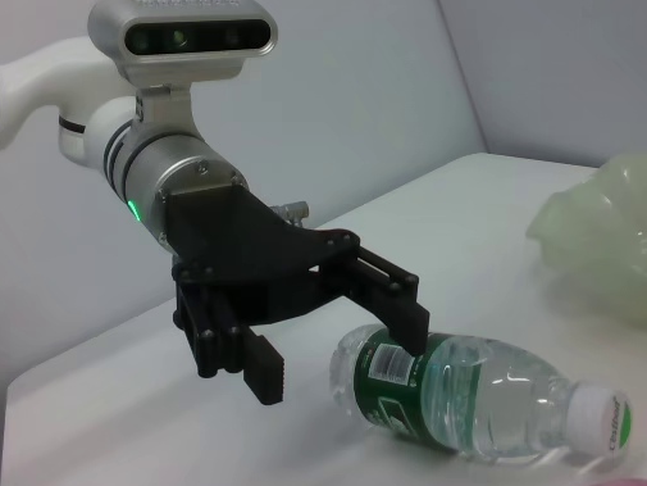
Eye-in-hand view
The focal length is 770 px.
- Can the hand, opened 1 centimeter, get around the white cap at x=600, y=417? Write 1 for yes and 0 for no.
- 0
